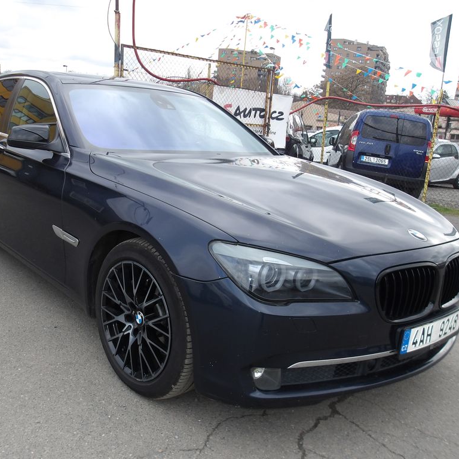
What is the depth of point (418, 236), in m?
1.99
